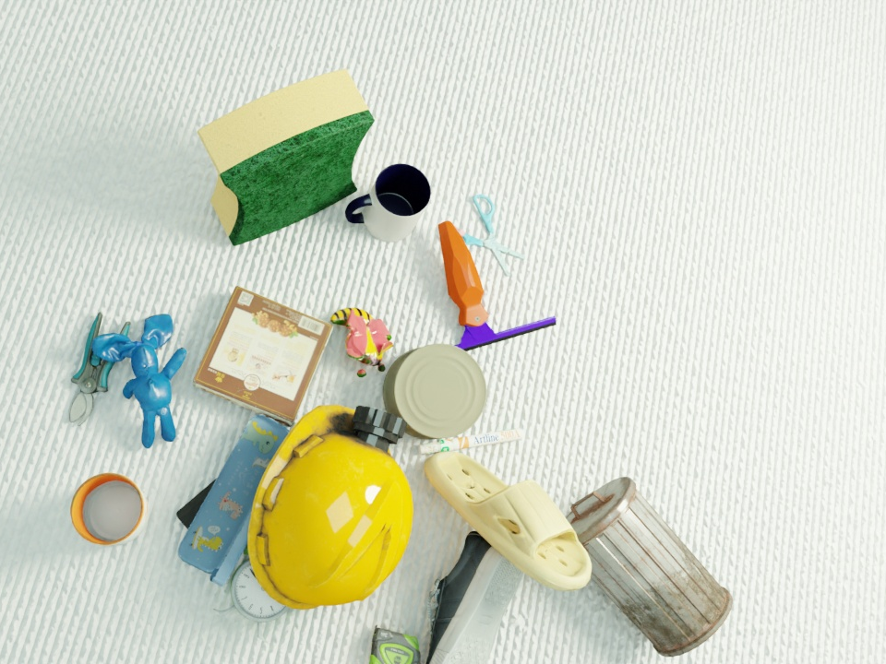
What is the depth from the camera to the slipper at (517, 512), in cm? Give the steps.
Edge pixels: (436, 454), (585, 586)
Physical span parallel to the image plane ≈ 24.8 cm
Apparent span = √((585 - 436)² + (586 - 454)²) = 199 px
Focal length ≈ 850 px
Distance = focal length · physical span / apparent span = 850 · 24.8 / 199 = 105.9 cm
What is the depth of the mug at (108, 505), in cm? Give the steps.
Edge pixels: (70, 508), (147, 508)
Physical span parallel to the image plane ≈ 9.2 cm
Apparent span = 147 - 70 = 77 px
Distance = focal length · physical span / apparent span = 850 · 9.2 / 77 = 101.6 cm
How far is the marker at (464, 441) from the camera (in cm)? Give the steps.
Edge pixels: (419, 448), (521, 435)
Physical span parallel to the image plane ≈ 14.1 cm
Apparent span = √((521 - 419)² + (448 - 435)²) = 103 px
Distance = focal length · physical span / apparent span = 850 · 14.1 / 103 = 116.4 cm
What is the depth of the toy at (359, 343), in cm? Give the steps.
Edge pixels: (331, 315), (391, 348)
Physical span parallel to the image plane ≈ 9.3 cm
Apparent span = √((391 - 331)² + (348 - 315)²) = 68 px
Distance = focal length · physical span / apparent span = 850 · 9.3 / 68 = 116.3 cm
